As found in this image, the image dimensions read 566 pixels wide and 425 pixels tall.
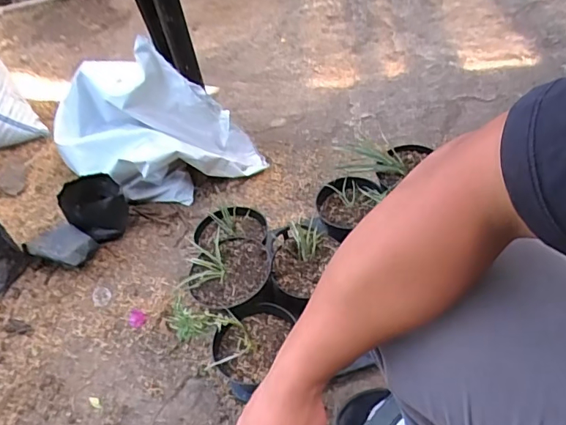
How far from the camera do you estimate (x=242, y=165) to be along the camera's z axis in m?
1.074

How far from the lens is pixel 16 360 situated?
0.835 metres

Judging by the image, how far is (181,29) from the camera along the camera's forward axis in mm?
1022

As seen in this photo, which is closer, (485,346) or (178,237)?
(485,346)

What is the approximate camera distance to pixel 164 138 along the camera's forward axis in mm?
1029

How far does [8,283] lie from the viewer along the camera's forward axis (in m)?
0.939

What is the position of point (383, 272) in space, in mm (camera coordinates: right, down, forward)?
(62, 37, 289)

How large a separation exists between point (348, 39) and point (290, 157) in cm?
57.3

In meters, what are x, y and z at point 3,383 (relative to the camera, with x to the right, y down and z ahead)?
(-0.443, 0.274, 0.802)

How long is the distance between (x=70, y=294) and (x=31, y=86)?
0.793 meters

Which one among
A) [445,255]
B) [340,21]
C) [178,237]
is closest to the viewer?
[445,255]

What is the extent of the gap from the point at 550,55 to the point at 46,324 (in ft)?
4.237

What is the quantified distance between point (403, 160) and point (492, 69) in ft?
1.835

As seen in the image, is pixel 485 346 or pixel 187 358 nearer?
pixel 485 346

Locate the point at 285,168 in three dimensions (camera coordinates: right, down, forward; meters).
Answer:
(0.008, -0.101, 1.105)

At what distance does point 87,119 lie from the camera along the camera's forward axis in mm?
1088

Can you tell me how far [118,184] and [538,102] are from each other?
35.44 inches

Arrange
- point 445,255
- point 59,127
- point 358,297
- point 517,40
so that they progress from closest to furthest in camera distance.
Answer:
point 445,255
point 358,297
point 59,127
point 517,40

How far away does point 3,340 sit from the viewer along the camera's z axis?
0.865 metres

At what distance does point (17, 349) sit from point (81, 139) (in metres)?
0.448

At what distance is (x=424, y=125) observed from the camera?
42.89 inches

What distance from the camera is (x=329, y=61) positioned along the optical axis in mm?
1410

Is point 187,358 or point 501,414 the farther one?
point 187,358
